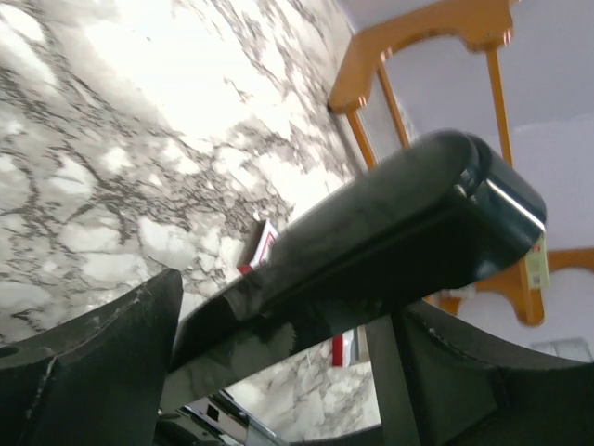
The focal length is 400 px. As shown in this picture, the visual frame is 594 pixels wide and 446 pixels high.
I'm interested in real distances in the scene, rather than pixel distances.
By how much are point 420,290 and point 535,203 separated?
0.027 meters

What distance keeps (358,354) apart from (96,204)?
29.0 centimetres

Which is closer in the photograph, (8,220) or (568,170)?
(8,220)

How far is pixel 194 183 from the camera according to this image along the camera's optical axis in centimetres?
22.8

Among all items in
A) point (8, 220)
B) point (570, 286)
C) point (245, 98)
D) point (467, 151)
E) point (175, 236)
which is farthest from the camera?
point (570, 286)

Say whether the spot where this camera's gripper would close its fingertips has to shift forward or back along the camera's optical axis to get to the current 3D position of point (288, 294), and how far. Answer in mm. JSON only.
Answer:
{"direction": "back", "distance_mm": 56}

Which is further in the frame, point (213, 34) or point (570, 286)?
point (570, 286)

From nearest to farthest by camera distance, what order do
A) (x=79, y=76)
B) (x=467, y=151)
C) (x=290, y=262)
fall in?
(x=467, y=151), (x=290, y=262), (x=79, y=76)

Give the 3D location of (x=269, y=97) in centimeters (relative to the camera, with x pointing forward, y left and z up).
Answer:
(31.5, 2.1, 9.8)

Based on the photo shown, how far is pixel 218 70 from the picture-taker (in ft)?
0.860

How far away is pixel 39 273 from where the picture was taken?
0.148 meters

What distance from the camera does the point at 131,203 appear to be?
18.8cm

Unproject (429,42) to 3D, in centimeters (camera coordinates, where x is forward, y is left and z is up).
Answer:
(58.7, -19.3, 26.3)

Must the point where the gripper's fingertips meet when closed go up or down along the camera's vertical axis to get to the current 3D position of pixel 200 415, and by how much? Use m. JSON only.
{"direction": "down", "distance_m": 0.062}

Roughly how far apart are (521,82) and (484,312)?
41.6 centimetres

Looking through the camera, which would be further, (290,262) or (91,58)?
(91,58)

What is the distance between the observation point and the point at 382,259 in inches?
3.13

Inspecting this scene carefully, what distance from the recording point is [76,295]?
0.159 m

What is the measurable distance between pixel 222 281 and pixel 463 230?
0.185 meters

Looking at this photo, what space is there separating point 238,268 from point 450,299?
0.589 meters

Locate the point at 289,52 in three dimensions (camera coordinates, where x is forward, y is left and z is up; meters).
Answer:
(0.356, 0.007, 0.151)

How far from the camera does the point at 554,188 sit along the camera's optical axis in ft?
2.627

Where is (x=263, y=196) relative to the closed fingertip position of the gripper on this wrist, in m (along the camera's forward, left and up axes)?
(0.140, 0.015, 0.039)

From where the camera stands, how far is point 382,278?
0.083 m

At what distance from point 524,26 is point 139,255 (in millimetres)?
621

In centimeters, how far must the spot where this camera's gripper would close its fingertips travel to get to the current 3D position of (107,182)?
9.0

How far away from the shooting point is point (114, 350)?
8.8cm
